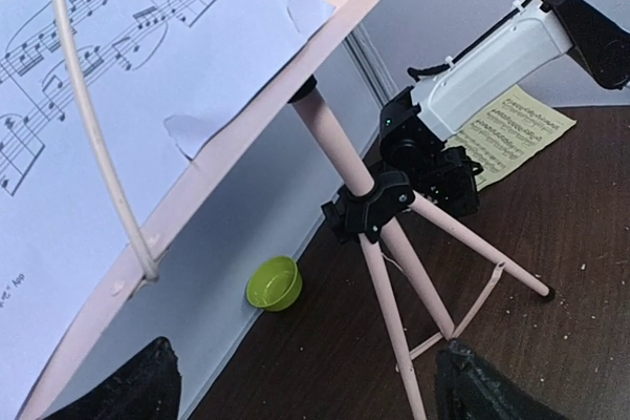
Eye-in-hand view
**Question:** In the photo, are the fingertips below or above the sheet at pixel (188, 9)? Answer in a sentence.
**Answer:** In the photo, the fingertips are below the sheet at pixel (188, 9).

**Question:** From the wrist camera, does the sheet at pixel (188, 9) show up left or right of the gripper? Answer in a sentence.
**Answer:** Relative to the end effector, the sheet at pixel (188, 9) falls on the left.

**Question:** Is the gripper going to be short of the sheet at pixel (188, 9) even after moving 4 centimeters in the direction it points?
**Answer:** Yes.

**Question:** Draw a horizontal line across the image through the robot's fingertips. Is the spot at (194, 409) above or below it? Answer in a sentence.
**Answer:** The spot at (194, 409) appears below the robot's fingertips in the image.

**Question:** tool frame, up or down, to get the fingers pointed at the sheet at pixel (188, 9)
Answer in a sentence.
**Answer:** To aim directly at the sheet at pixel (188, 9), the end effector must shift, in its own frame, up.

